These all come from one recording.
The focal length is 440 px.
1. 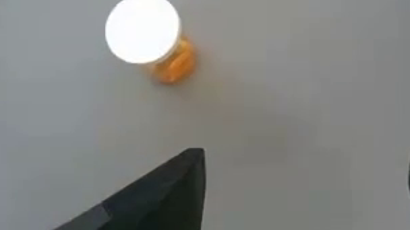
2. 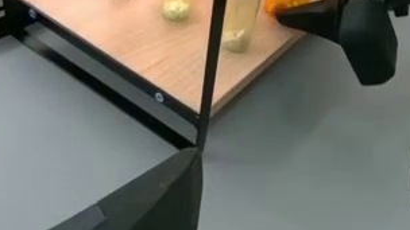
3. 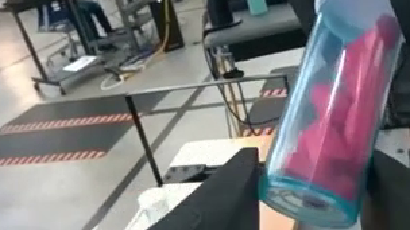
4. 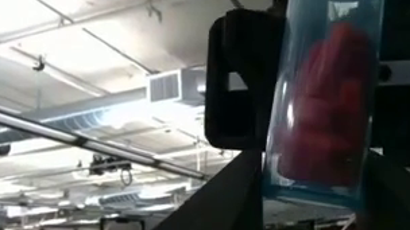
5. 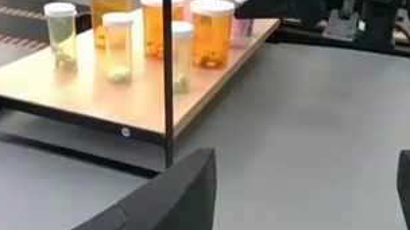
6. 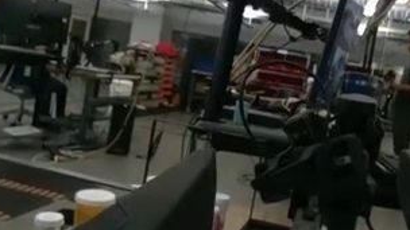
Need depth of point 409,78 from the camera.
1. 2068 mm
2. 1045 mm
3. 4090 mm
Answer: 3
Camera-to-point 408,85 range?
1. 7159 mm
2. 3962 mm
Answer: 2
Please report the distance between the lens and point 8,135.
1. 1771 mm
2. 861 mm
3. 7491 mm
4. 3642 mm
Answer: 4
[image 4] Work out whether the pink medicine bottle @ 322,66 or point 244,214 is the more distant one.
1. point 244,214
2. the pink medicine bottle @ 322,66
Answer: 2
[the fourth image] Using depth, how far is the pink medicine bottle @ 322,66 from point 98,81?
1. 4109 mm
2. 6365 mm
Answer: 1
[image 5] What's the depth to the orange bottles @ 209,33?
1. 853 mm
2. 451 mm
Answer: 2
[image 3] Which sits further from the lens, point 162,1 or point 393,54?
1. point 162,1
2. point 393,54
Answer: 1
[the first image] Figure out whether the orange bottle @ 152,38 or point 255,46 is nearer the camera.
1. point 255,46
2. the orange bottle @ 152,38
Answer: 2
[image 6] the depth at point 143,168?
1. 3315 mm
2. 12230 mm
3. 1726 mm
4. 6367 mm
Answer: 1
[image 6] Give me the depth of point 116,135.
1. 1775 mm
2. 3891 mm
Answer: 2
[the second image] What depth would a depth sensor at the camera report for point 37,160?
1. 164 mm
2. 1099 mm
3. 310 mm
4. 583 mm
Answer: 3
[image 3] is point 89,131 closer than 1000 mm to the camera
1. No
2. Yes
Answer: 1
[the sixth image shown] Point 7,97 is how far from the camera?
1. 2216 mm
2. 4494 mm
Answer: 2
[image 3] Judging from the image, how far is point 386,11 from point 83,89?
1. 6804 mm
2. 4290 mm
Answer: 2
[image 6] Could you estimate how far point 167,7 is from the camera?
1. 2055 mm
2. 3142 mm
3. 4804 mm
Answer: 3
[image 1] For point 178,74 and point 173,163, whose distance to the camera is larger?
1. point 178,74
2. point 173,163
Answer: 1
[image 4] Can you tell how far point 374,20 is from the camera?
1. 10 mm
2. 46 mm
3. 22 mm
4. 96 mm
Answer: 4
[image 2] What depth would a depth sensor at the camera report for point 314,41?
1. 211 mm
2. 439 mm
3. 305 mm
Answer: 2
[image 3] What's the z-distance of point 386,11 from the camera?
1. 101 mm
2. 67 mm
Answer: 1
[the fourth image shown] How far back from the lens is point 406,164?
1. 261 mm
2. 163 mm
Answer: 2
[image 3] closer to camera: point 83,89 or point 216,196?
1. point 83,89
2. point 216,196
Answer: 2
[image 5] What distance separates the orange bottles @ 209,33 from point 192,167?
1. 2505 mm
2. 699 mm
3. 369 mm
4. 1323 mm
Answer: 3
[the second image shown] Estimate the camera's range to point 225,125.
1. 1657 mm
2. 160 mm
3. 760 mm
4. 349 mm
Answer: 4
